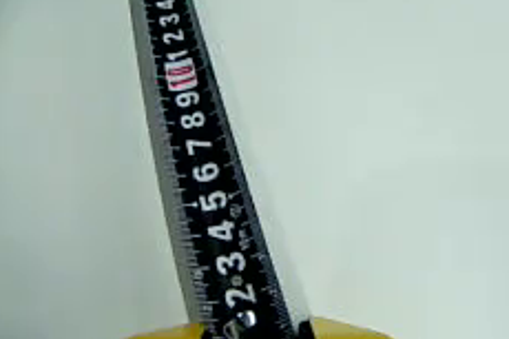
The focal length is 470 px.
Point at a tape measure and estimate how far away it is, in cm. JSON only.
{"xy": [213, 224], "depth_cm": 13.5}
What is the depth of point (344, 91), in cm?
17.5
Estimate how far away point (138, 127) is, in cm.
17.3
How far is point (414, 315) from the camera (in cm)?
12.7
